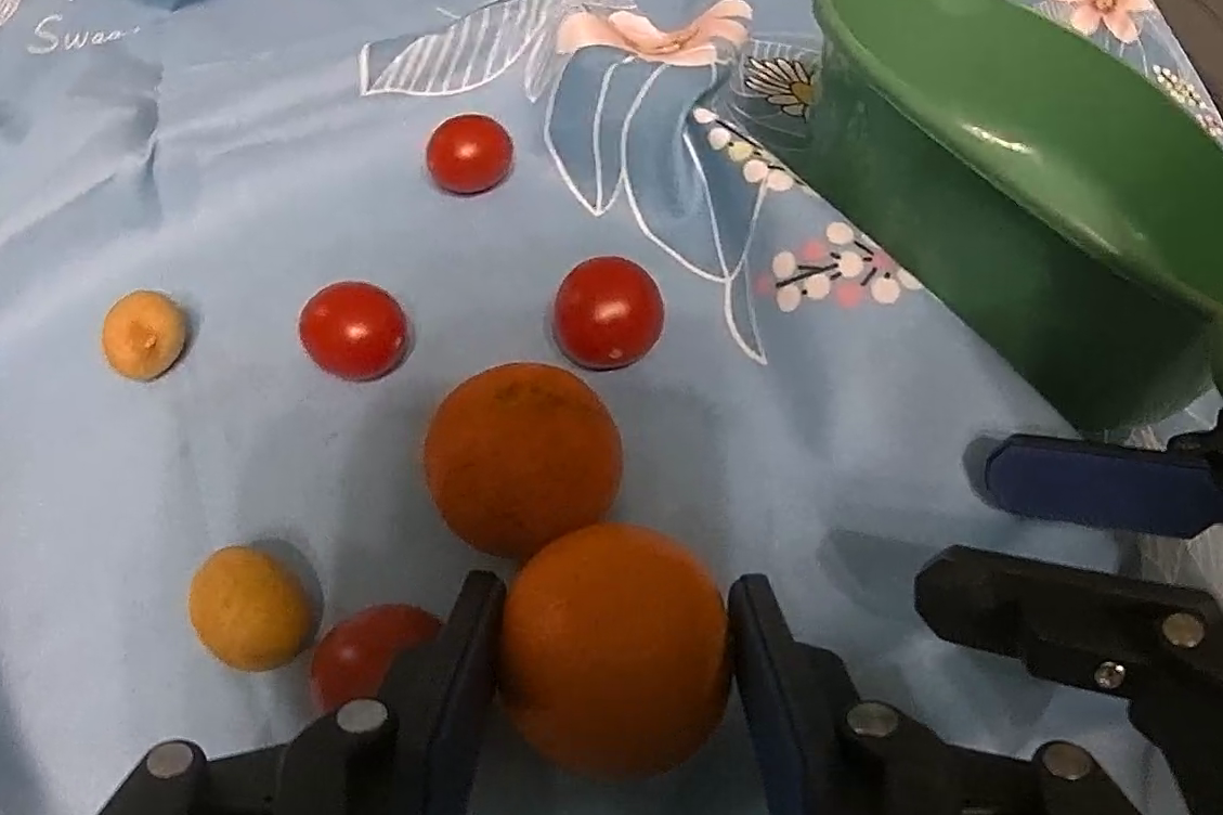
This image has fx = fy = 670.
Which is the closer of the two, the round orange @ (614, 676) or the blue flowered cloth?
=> The round orange
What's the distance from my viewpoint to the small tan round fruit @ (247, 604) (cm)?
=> Approx. 11 cm
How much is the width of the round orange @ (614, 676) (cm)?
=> Approx. 4 cm
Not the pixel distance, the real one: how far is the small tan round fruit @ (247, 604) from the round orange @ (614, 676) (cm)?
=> Approx. 8 cm
